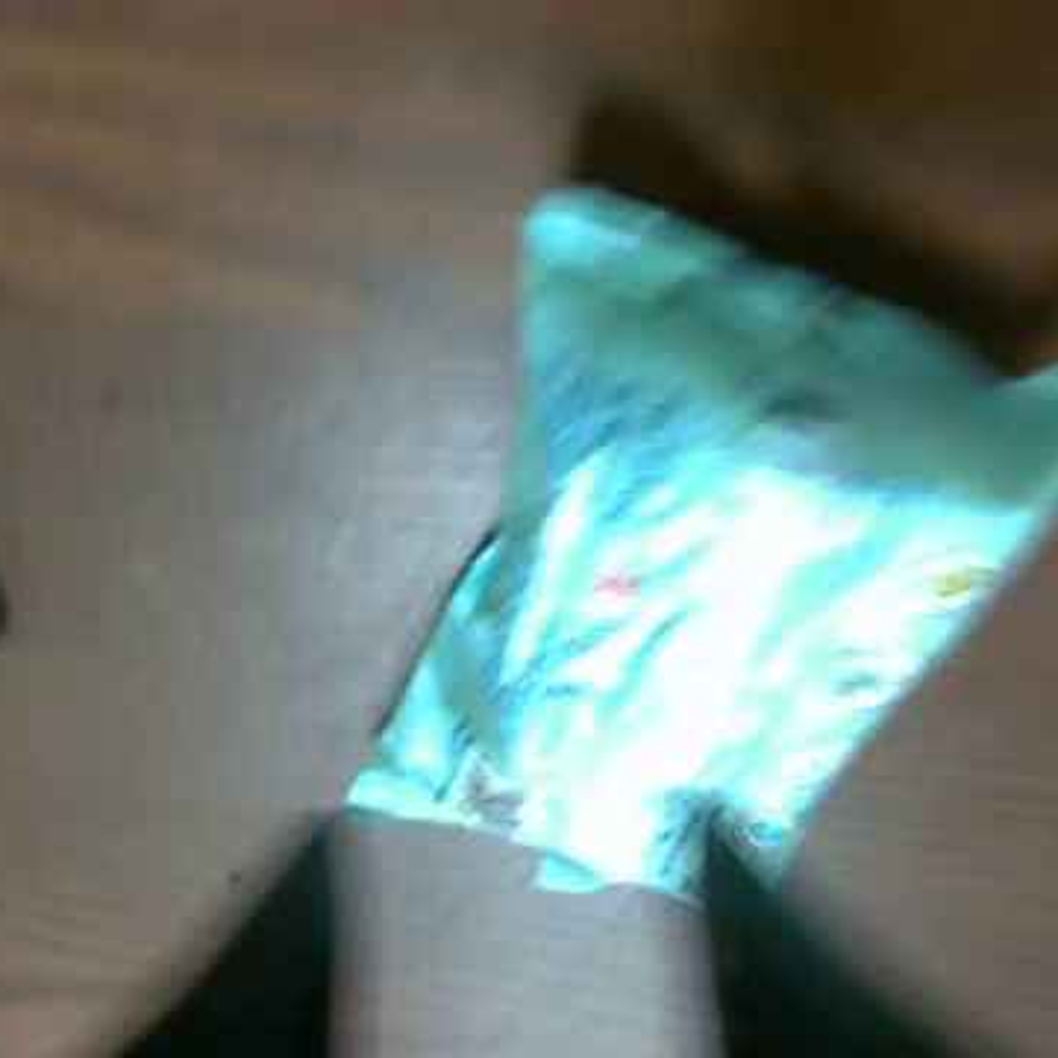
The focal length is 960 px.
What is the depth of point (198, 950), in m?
0.24
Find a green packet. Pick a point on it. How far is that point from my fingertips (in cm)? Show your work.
Where the fingertips would meet: pixel (489, 875), depth ≈ 9.5 cm
Green packet: pixel (789, 486), depth ≈ 11.5 cm
Ahead = object depth - fingertip depth = 11.5 - 9.5 = 2.0 cm
Right of the fingertips ≈ 3.6 cm
Down from the fingertips ≈ -4.0 cm
Distance = √(ahead² + right² + down²) = √(2.0² + 3.6² + (-4.0)²) = 5.7 cm
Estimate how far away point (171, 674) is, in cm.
20.2
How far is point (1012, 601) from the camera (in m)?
0.16
